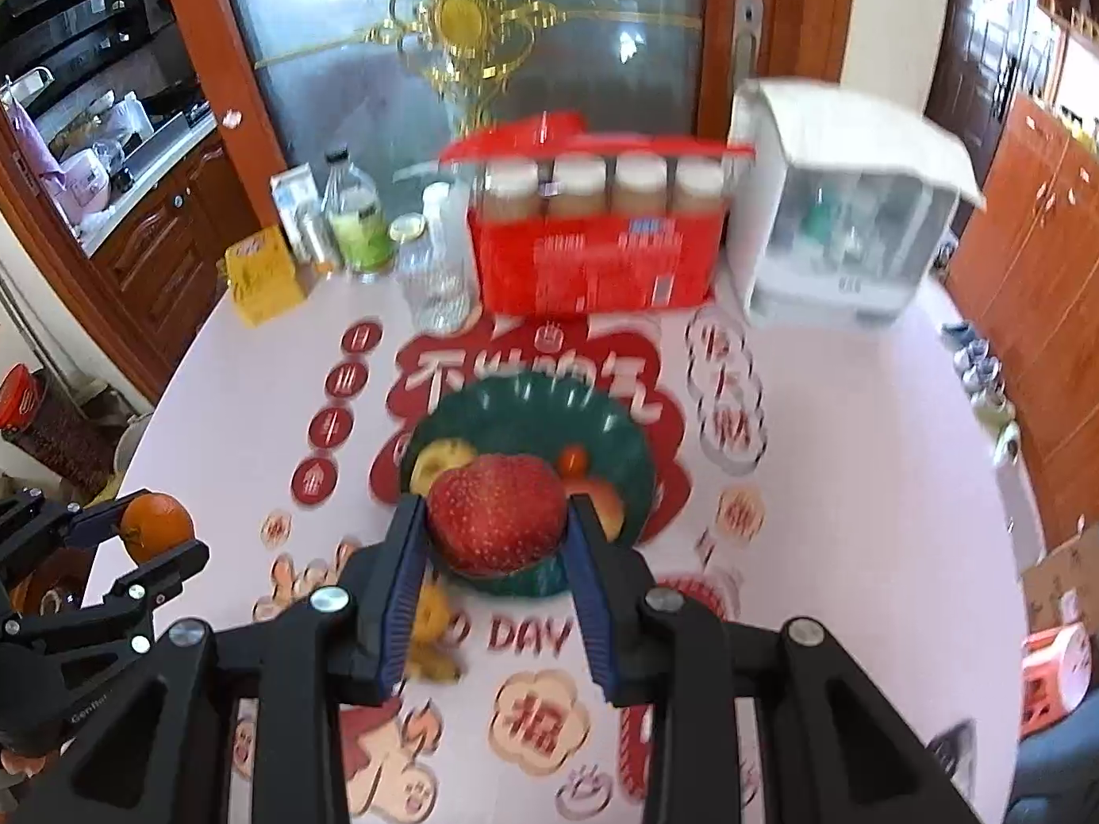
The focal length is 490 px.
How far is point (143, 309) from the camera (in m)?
1.22
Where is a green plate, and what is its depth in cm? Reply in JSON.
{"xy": [530, 412], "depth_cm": 50.2}
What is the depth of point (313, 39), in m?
0.50
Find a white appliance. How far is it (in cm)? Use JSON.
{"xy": [847, 198], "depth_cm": 39.9}
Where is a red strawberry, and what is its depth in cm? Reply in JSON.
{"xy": [499, 513], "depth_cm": 10.7}
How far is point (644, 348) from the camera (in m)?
0.56
